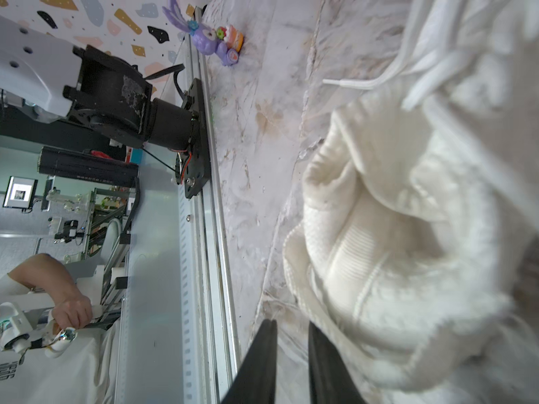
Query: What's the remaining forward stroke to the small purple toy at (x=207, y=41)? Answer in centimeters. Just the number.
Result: 27.0
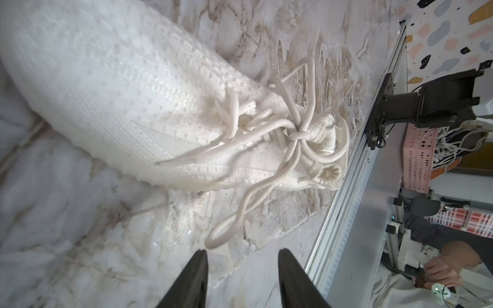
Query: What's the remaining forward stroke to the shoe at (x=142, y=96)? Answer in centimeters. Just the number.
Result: 2.2
